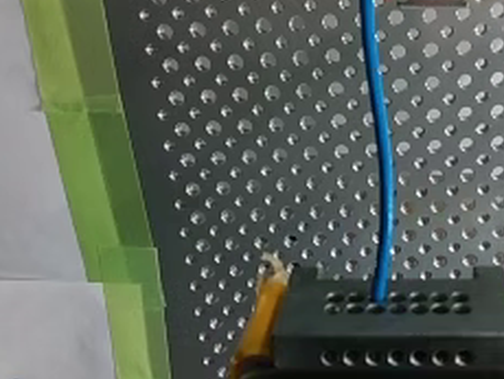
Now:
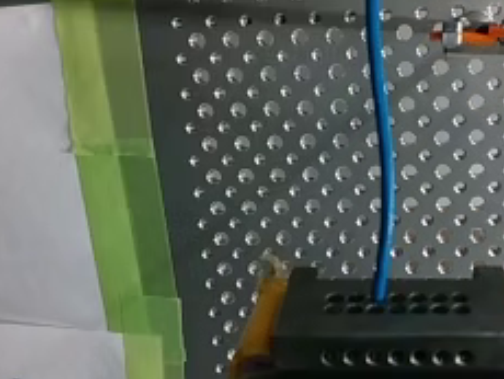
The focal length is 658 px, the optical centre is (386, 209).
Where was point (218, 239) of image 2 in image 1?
[189, 190]
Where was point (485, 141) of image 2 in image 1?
[440, 87]
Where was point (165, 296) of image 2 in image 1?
[141, 246]
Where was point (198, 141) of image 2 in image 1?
[165, 95]
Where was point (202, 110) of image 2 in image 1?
[167, 65]
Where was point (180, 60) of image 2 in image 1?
[143, 16]
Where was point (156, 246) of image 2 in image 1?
[130, 198]
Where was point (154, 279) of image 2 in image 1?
[130, 230]
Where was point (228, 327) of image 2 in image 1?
[205, 273]
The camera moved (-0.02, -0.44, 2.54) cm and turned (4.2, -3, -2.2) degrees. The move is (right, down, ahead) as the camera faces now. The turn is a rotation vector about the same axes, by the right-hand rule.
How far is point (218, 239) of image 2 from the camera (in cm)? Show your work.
In image 1: (189, 190)
Lens distortion: small
Without the rotation = (189, 190) rotated by (-4.2, 3, 2.2) degrees = (226, 231)
Disparity in x = 226 - 218 = 8 px, too small to triangulate
Estimated depth ~ 41.5 cm
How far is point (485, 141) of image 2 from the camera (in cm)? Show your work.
In image 1: (440, 87)
Lens distortion: small
Without the rotation = (440, 87) rotated by (-4.2, 3, 2.2) degrees = (478, 139)
Disparity in x = 478 - 485 = -7 px, too small to triangulate
Estimated depth ~ 38.2 cm
